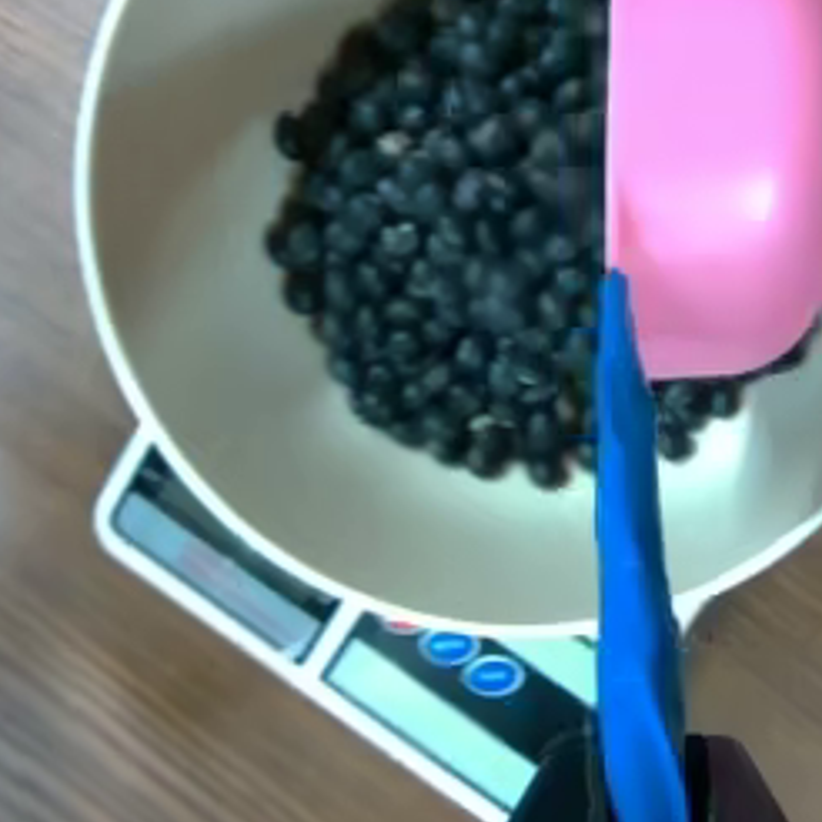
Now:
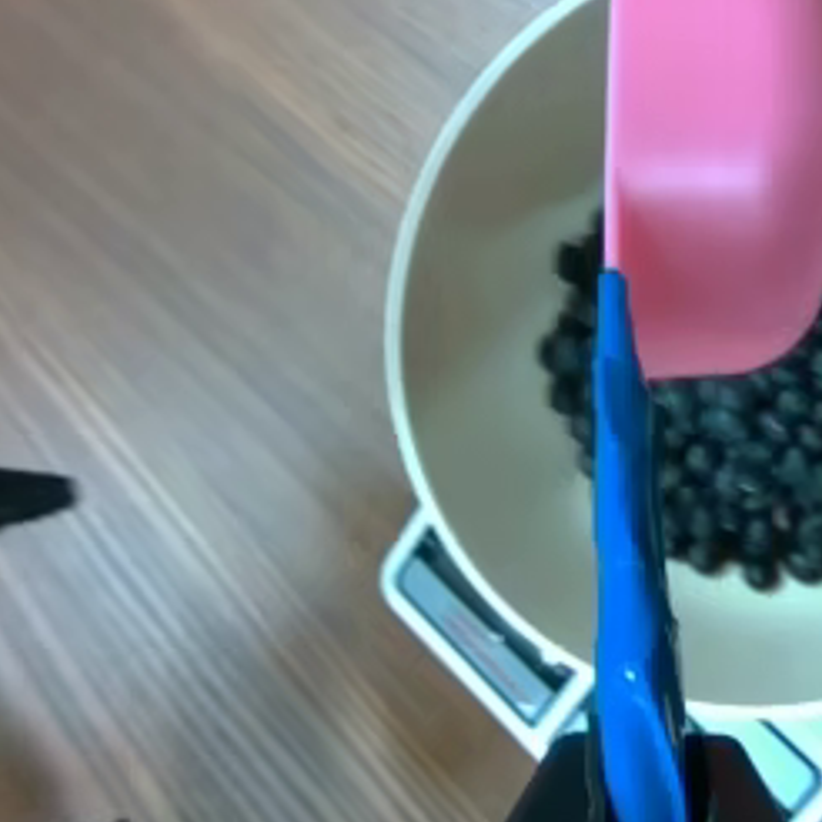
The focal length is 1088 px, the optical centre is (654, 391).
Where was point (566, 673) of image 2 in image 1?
[331, 602]
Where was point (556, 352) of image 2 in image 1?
[288, 243]
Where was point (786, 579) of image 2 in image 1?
[574, 472]
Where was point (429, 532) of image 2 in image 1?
[150, 463]
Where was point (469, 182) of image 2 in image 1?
[159, 40]
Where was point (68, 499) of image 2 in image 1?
out of view
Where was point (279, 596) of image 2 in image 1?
out of view
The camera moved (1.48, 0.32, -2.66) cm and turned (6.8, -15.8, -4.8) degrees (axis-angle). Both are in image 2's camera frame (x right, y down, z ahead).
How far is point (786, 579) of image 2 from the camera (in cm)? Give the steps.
In image 1: (574, 472)
Lens distortion: small
Without the rotation = (574, 472) rotated by (-6.8, 15.8, 4.8) degrees = (866, 613)
Disparity in x = 866 - 786 = 80 px
Pixels from centre = 866 - 654 = 212 px
Depth = (focal length * move right - pixels from centre * move ahead) / disparity = (1088 * 1.48 - 212 * (-2.66)) / 80 = (1610.24 - (-563.92)) / 80 = 2174.16 / 80 = 27.2 cm
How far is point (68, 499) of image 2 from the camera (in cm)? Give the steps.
In image 1: out of view, so can't triangulate
Depth ~ 30.5 cm
